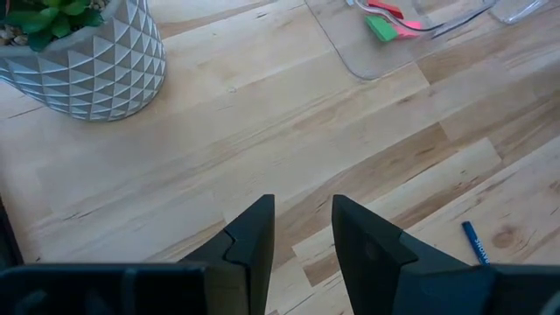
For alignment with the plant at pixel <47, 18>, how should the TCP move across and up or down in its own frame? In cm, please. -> Left by 15.1 cm; up by 7.8 cm
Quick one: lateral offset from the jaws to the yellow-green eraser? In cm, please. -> Right by 11.4 cm
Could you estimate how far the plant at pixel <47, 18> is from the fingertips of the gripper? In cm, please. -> 19.2 cm
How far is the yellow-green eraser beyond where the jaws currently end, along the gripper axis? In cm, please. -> 29.2 cm
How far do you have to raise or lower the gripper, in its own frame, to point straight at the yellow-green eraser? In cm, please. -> Up by 9.1 cm
